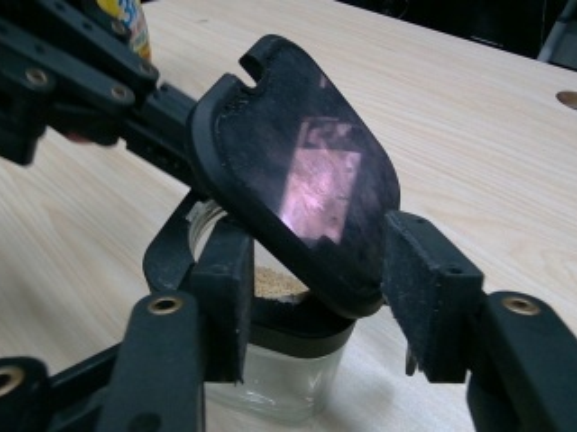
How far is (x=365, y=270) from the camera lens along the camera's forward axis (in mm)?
114

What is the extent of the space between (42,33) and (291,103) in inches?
3.42

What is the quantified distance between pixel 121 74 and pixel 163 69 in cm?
30.7

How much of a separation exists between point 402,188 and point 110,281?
0.208m

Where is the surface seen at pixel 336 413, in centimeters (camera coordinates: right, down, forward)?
(2.2, 8.9, 17.7)

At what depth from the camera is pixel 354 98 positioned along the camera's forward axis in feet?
1.273

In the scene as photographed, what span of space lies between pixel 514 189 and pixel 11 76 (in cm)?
31.6

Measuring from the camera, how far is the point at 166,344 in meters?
0.058

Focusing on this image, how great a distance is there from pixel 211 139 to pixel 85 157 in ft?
0.762

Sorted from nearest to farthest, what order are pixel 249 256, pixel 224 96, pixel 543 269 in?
pixel 249 256, pixel 224 96, pixel 543 269

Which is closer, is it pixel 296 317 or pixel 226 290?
pixel 226 290

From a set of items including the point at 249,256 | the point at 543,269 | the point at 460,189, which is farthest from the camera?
the point at 460,189

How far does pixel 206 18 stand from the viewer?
52.6cm

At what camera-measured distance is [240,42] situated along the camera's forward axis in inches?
18.72

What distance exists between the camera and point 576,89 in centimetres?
43.6

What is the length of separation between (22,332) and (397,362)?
0.189 metres

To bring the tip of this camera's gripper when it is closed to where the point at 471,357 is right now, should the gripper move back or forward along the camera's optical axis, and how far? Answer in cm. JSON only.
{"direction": "back", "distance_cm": 3.9}

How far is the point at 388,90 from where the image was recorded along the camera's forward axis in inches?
15.95

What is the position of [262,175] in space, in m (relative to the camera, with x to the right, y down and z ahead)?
(-0.007, -0.011, 0.105)

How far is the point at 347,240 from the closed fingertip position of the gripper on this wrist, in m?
0.010

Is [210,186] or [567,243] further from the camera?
[567,243]

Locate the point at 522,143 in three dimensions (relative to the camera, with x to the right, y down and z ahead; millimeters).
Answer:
(208, -65, 349)

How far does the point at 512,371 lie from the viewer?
0.186ft

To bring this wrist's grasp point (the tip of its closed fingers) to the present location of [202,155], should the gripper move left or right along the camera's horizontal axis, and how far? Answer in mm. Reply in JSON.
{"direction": "left", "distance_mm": 31}

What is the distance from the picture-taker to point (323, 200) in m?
0.121

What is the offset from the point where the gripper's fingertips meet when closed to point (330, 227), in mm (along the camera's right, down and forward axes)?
(4, -3, 1)
